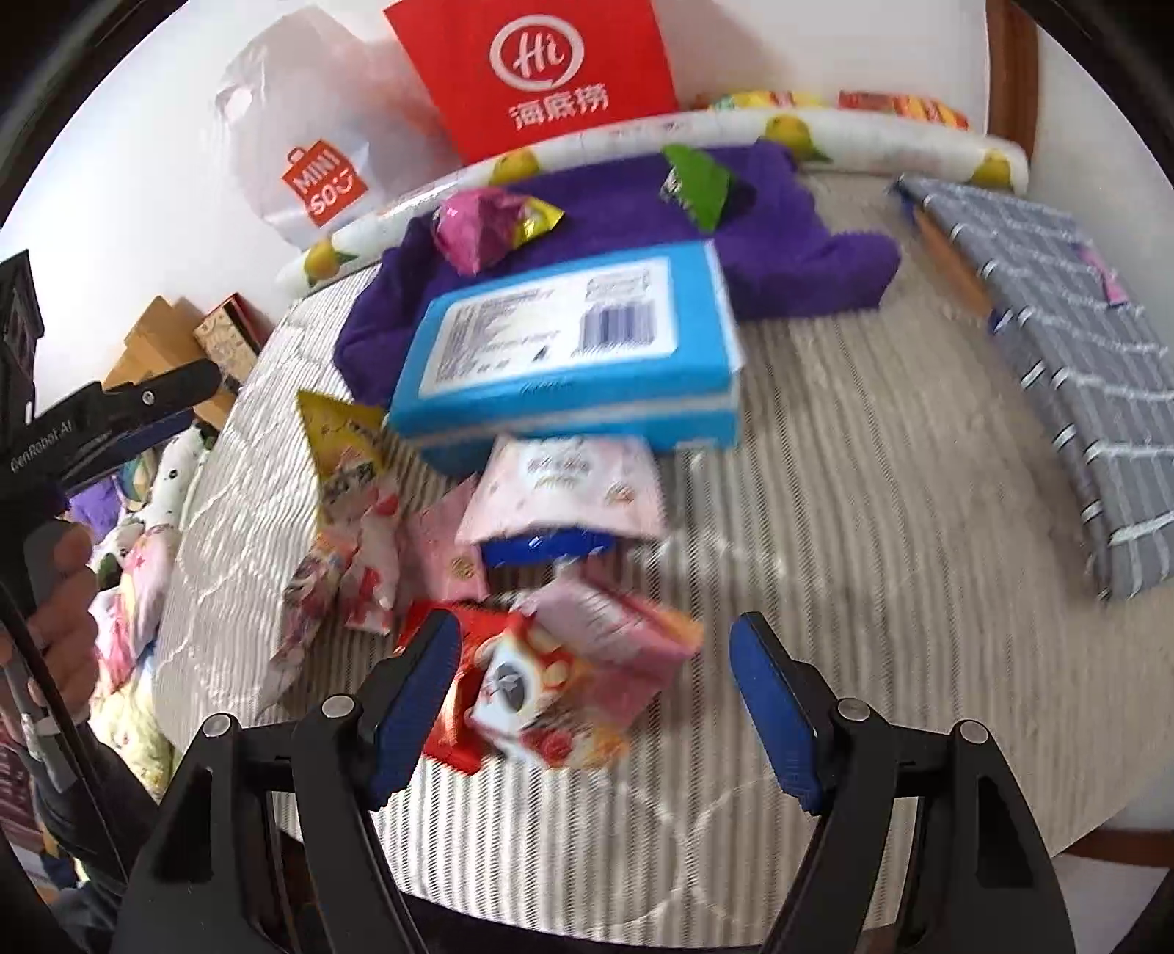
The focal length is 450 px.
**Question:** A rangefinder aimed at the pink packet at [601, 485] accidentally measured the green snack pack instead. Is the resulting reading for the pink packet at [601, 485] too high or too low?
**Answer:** too high

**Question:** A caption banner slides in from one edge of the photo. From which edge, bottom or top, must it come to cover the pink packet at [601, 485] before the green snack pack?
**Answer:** bottom

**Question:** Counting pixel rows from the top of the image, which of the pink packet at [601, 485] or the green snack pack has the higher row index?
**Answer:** the pink packet

